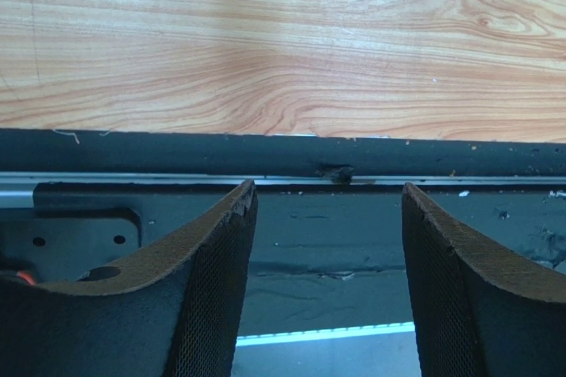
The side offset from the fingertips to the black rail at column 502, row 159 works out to 12.3 cm to the right.
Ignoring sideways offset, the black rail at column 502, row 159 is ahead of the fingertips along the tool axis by 10.9 cm.
